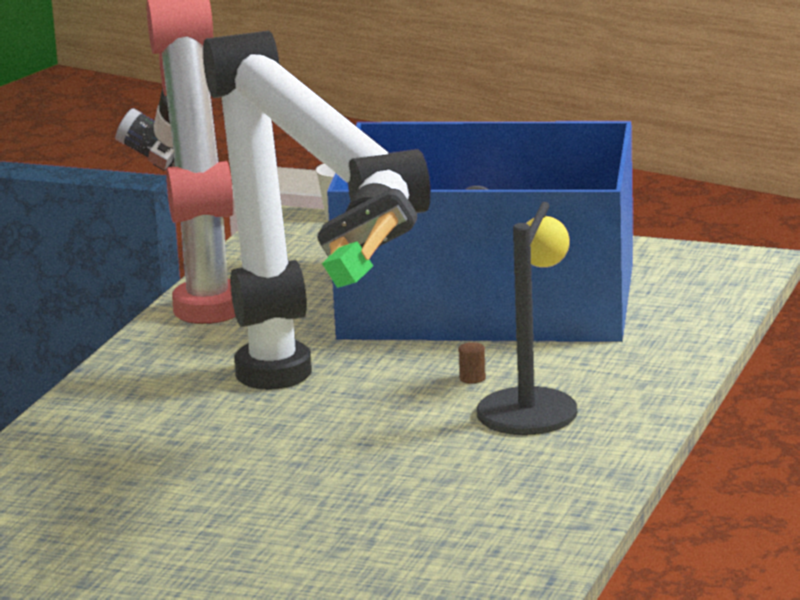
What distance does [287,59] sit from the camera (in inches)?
304.97

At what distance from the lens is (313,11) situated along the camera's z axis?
7.633 metres

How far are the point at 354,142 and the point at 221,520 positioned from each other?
1.677 feet

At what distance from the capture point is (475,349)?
366.4 centimetres

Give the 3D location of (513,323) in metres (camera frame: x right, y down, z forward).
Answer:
(0.157, 0.032, 3.794)

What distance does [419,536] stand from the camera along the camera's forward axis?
3263 mm

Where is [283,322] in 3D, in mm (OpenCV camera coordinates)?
(-156, 30, 3677)

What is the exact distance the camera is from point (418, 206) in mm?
3436

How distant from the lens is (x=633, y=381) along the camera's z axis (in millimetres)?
3658

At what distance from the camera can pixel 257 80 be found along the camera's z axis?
357.7 cm

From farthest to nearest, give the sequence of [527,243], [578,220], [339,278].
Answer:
[578,220]
[527,243]
[339,278]

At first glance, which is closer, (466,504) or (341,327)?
(466,504)

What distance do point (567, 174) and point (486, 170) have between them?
0.119 meters

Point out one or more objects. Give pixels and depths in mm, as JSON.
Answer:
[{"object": "ball", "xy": [549, 243], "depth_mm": 3587}]

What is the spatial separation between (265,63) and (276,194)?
0.590ft

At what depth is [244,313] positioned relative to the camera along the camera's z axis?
3.645 m

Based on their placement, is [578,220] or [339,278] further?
[578,220]

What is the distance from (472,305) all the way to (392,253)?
13.2cm
